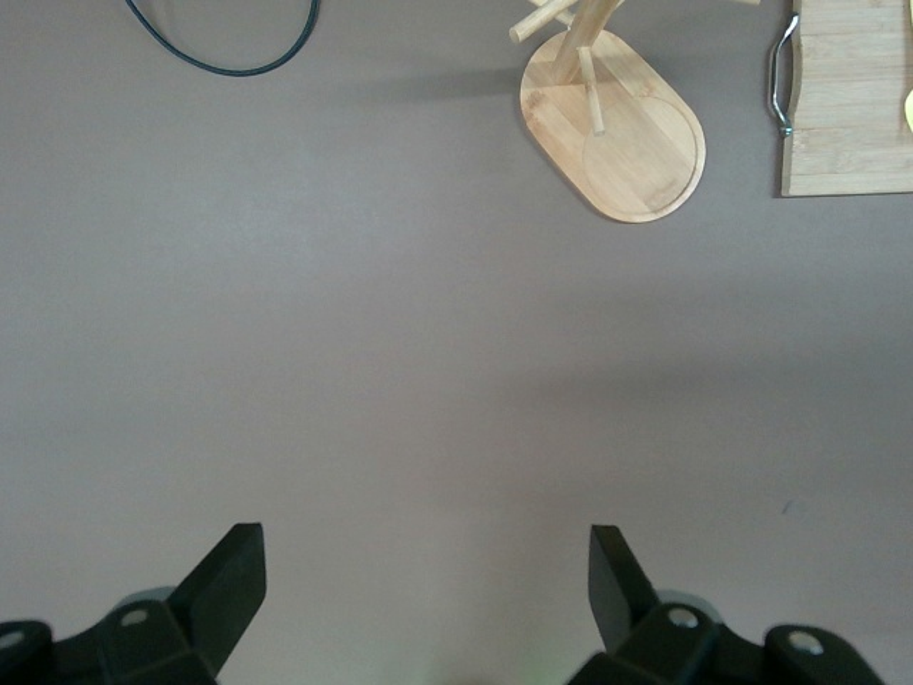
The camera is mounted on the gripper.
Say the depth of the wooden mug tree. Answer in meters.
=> It's 0.57 m away.
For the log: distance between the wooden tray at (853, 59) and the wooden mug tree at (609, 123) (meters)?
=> Around 0.25 m.
